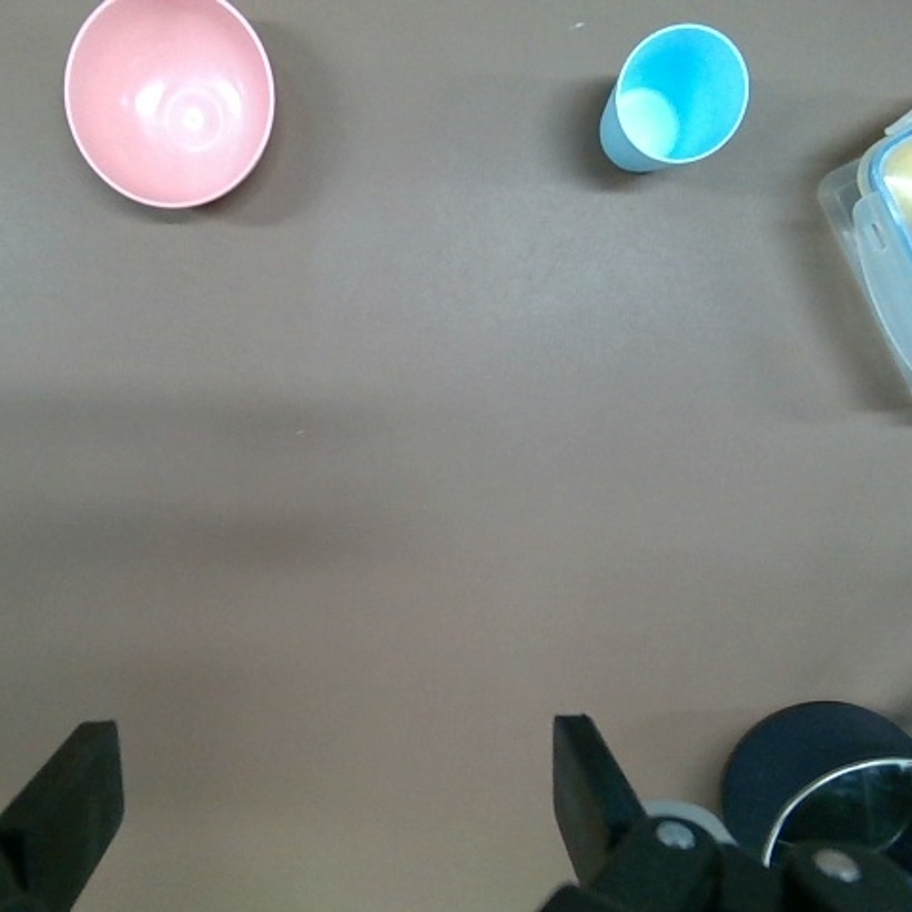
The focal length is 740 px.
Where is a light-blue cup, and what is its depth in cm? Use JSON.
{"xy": [677, 105], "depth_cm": 48.6}
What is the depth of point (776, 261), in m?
0.514
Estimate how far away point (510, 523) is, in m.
0.556
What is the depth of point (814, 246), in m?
0.511
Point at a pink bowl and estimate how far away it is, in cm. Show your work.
Position in the image: (170, 80)
Edges: (65, 103), (274, 103)
Apparent size = 274 - 65 = 209 px
True size ≈ 13.2 cm
Depth = focal length · true size / apparent size = 740 · 13.2 / 209 = 46.7 cm
